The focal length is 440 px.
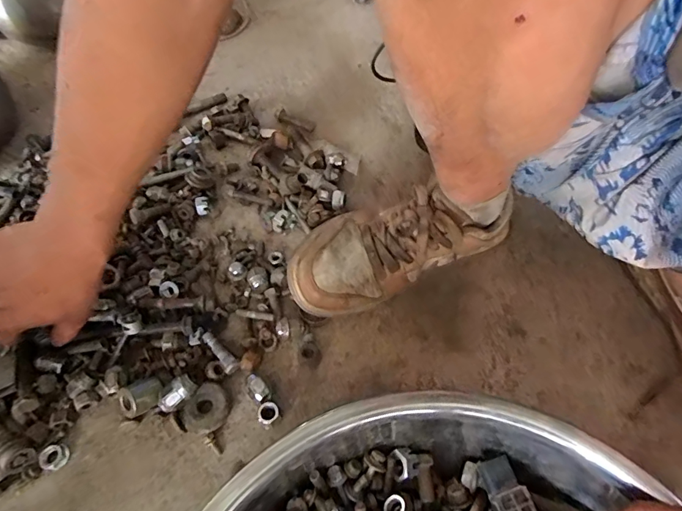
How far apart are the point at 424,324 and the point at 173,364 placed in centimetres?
25.1

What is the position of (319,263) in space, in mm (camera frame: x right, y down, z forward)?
(-21, 7, 424)

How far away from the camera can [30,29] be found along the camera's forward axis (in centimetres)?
69.5

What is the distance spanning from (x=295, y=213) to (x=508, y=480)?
34.6 centimetres

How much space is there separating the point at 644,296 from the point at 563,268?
0.286ft

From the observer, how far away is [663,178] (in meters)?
0.337

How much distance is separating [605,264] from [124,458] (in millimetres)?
534

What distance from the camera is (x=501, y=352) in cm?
44.9

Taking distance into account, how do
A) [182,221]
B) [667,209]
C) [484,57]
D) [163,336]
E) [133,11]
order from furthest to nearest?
[182,221]
[163,336]
[667,209]
[133,11]
[484,57]

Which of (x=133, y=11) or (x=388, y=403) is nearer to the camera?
(x=133, y=11)

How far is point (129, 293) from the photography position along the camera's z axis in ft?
1.477

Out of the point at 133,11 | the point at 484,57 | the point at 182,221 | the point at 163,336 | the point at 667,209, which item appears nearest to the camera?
the point at 484,57

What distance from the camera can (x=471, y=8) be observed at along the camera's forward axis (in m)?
0.169

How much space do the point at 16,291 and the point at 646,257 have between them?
0.518 metres

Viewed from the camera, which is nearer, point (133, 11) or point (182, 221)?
point (133, 11)

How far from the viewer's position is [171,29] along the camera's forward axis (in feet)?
0.790

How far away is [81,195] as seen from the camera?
30.0 cm

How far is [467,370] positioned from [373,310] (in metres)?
0.111

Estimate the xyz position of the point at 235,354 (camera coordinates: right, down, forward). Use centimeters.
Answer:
(-10.2, 9.6, 42.4)

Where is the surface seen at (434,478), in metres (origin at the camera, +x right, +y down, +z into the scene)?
(0.073, 0.173, 0.340)

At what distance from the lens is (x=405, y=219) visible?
1.355 feet

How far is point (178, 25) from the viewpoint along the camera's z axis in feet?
0.792

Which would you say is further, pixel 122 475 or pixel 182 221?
pixel 182 221
